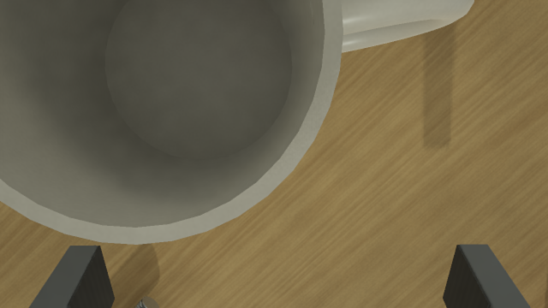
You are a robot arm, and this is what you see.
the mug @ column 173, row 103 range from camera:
0.149 m
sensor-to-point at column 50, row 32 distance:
0.109 m
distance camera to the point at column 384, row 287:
0.164 m
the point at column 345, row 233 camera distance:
0.161 m
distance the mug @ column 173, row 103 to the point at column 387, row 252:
0.096 m
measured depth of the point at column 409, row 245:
0.162 m
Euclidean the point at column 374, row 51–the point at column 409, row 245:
0.073 m
